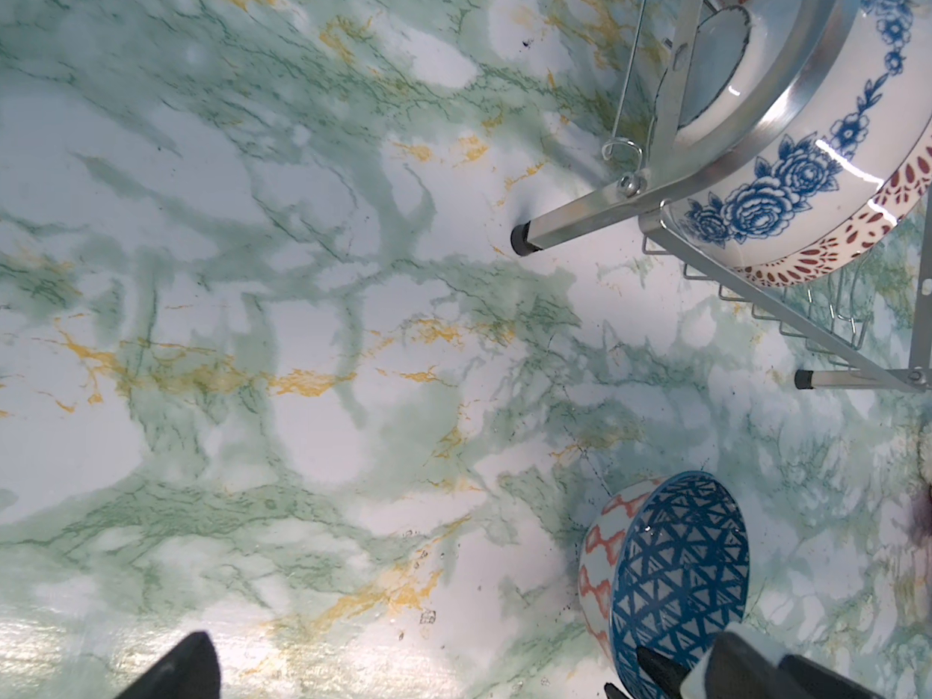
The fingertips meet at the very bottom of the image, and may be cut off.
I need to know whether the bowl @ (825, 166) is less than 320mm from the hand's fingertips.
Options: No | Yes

Yes

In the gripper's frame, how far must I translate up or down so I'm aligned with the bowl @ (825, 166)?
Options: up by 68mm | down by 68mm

up by 68mm

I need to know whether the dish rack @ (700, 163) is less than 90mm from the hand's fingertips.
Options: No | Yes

No

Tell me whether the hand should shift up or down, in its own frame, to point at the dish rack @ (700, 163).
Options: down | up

up

